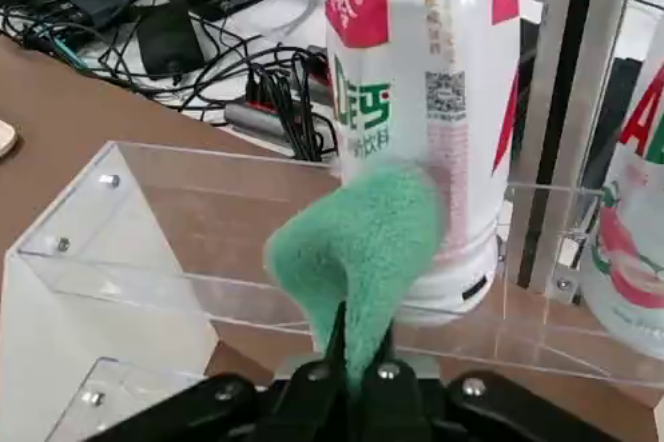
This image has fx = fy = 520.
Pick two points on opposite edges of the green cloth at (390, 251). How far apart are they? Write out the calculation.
Actual span ≈ 5.2 cm
Edge pixels: (306, 316), (441, 214)
Span in the image = √((441 - 306)² + (316 - 214)²) = 169 px
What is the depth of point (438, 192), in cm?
16.7
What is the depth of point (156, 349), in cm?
33.5
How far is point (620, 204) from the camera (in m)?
0.183
